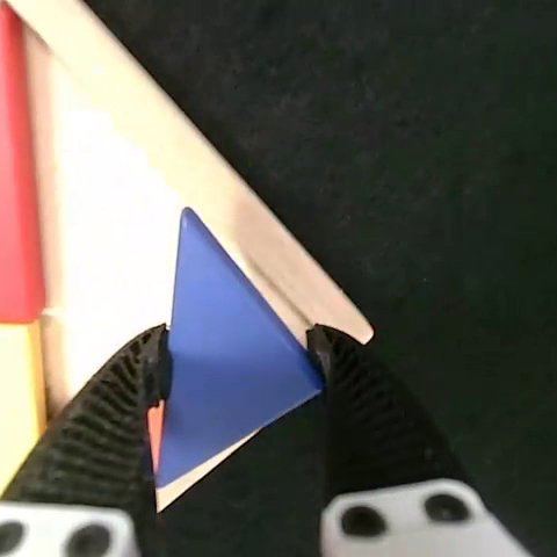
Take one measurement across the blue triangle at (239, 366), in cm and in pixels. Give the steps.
Physical size ≈ 3.5 cm
Edge pixels: (170, 358), (317, 375)
Size in pixels = sqrt((317 - 170)^2 + (375 - 358)^2) = 148 px
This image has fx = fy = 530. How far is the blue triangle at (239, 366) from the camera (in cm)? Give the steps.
Distance from the camera = focal length * physical size / size in pixels = 530 * 3.5 / 148 = 12.5 cm
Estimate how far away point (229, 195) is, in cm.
13.2
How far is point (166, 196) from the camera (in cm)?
13.3
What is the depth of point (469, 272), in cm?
14.6
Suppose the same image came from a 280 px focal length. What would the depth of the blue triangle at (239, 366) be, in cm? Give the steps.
Distance from the camera = focal length * physical size / size in pixels = 280 * 3.5 / 148 = 6.6 cm
